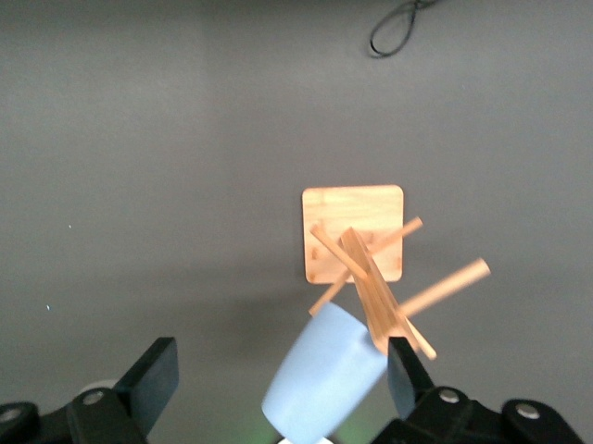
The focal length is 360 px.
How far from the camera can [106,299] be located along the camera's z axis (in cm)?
63.3

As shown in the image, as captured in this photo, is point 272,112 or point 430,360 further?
point 430,360

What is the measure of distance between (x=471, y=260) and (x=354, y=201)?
0.229m

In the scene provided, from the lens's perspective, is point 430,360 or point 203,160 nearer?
point 203,160

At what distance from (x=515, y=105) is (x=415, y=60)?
0.572ft

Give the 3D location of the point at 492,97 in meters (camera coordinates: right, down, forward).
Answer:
(0.303, -0.197, 0.556)

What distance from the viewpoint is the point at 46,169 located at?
0.588 meters

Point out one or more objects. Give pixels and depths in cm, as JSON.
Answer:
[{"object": "cup", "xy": [325, 379], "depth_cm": 28.2}]

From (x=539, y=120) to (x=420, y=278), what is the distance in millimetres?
316

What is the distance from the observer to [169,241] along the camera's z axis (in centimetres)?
61.0

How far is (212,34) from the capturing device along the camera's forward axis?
0.543 metres

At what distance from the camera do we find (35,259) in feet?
2.033

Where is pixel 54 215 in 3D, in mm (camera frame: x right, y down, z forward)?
(-416, -13, 604)

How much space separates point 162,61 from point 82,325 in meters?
0.481

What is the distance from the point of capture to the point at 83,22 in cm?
54.2

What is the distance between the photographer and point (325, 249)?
60.0cm

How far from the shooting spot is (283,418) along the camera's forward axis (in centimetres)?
28.6
